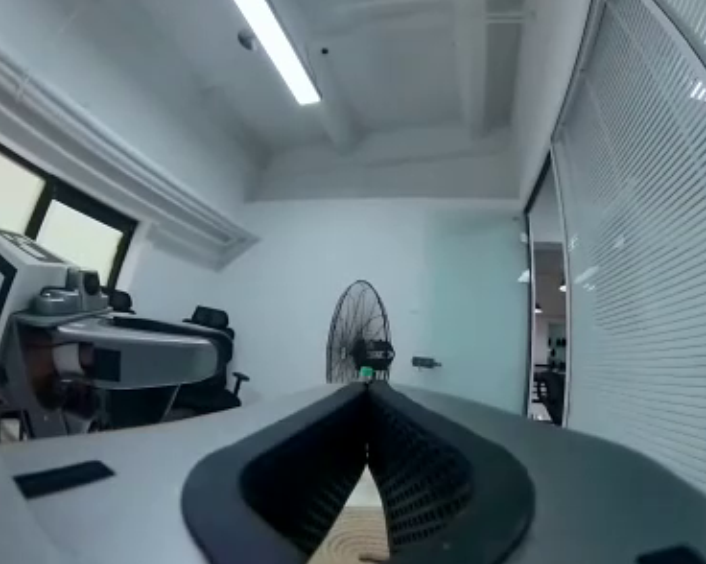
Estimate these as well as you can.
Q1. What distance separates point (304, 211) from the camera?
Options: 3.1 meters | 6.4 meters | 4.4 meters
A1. 3.1 meters

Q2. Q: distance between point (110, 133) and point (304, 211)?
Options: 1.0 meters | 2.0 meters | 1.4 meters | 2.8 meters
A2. 2.0 meters

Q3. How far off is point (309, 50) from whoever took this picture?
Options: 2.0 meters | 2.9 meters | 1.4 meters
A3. 2.0 meters

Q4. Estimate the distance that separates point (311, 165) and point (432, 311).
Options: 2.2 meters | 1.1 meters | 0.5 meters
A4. 2.2 meters

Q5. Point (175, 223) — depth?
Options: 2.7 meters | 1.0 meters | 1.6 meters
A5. 2.7 meters

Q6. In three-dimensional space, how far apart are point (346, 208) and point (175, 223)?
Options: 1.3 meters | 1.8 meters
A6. 1.8 meters

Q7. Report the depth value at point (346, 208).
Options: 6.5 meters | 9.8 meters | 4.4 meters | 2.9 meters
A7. 2.9 meters

